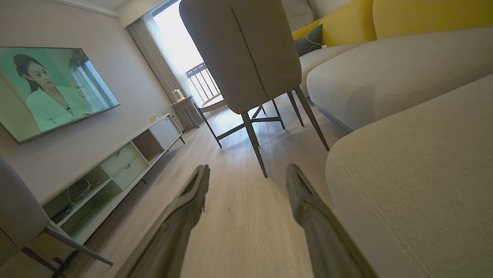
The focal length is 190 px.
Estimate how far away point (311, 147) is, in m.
1.20
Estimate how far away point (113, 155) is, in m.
1.70
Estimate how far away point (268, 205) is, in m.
0.94
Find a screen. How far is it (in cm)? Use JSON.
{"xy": [49, 84], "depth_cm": 181.4}
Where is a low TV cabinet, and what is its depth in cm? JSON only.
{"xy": [123, 166], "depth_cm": 174.8}
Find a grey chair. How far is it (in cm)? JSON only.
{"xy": [246, 54], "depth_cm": 85.2}
